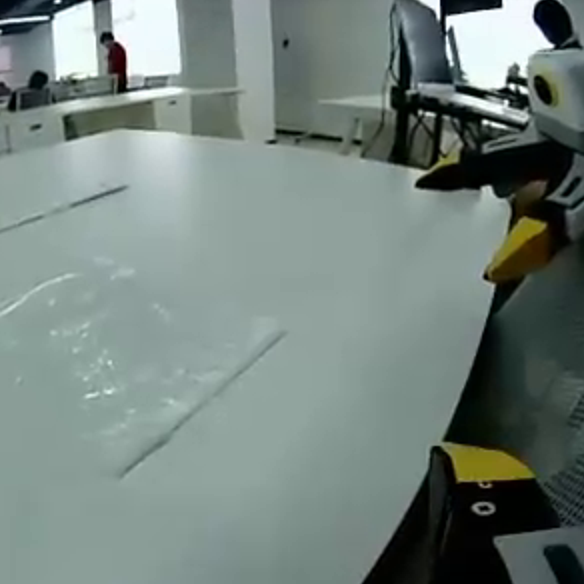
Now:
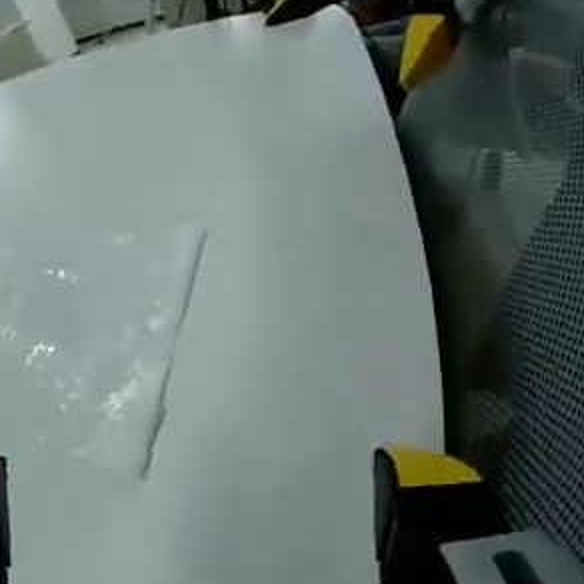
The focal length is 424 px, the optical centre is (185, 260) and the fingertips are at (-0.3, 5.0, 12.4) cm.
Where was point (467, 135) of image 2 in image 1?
[554, 354]
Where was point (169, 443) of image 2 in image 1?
[160, 465]
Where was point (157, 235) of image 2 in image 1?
[243, 315]
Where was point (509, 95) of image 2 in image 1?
out of view
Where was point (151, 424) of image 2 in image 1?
[152, 443]
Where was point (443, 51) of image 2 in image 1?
[537, 258]
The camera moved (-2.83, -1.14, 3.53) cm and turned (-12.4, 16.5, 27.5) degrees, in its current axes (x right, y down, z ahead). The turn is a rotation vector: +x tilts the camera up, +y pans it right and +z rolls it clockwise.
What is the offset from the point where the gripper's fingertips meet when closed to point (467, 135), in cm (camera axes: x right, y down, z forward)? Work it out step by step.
In image 1: (554, 354)
Lens distortion: too large to triangulate
Depth by eye ≈ 23.5 cm
Right of the camera ≈ 19.4 cm
Down from the camera ≈ -8.6 cm
Offset = (right, down, depth) − fingertips = (19.4, -8.6, 23.5) − (-0.3, 5.0, 12.4) = (19.7, -13.6, 11.1) cm
Between the fingers? no
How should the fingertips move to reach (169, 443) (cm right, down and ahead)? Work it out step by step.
In image 1: (160, 465)
Lens distortion: too large to triangulate
Depth by eye ≈ 19.4 cm
Right of the camera ≈ -0.8 cm
Down from the camera ≈ 8.9 cm
Offset = (right, down, depth) − fingertips = (-0.8, 8.9, 19.4) − (-0.3, 5.0, 12.4) = (-0.5, 3.9, 7.0) cm
Between the fingers? no
